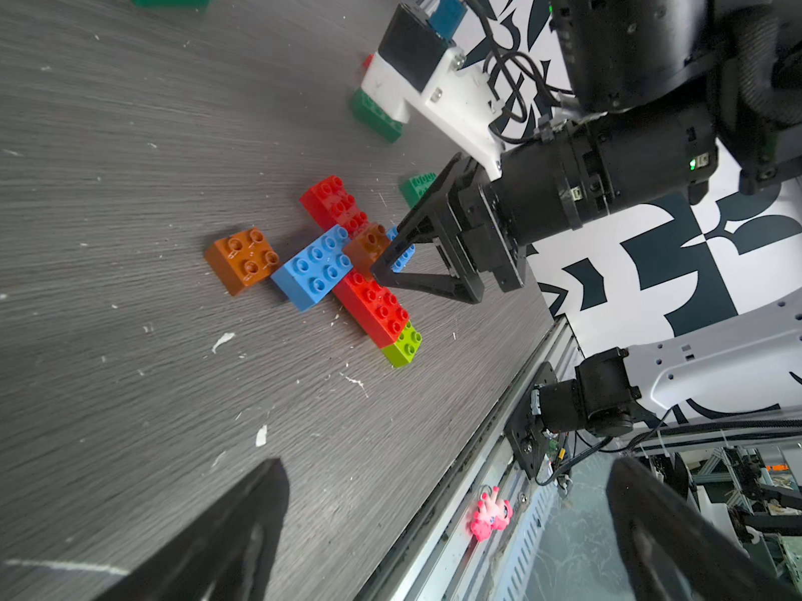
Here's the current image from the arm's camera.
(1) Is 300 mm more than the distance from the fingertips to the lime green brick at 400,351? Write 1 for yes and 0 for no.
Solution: 1
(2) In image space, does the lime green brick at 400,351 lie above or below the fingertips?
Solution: above
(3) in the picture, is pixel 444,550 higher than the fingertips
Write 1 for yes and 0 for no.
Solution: 0
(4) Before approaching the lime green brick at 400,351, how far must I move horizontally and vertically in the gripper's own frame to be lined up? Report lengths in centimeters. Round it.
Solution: left: 4 cm / down: 9 cm
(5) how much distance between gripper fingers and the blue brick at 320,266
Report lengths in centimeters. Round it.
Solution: around 18 cm
